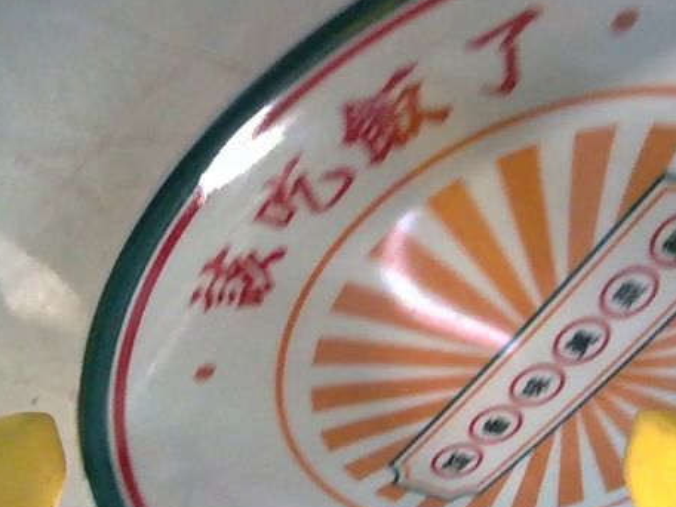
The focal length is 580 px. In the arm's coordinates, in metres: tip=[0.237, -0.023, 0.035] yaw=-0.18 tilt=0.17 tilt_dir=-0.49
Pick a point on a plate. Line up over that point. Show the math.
Plate: at (506, 217)
Spot straight below the gripper: (329, 376)
Error right in the image ≈ 0.029 m
Error up in the image ≈ 0.031 m
Image right, in the arm's axes = (cos(yaw), sin(yaw)) = (cos(-0.18), sin(-0.18)) = (0.984, -0.179)
Image up, in the arm's axes = (-sin(yaw), cos(yaw)) = (0.179, 0.984)
Move = error right * image right + error up * image up = 0.029 * (0.984, -0.179) + 0.031 * (0.179, 0.984) = (0.034, 0.025) m
New position = tip + move = (0.237, -0.023) + (0.034, 0.025) = (0.271, 0.002) m
Length of the move = sqrt(0.034^2 + 0.025^2) = 0.042 m
Lined up already (within 0.02 m)? 0.042 >= 0.02, so no
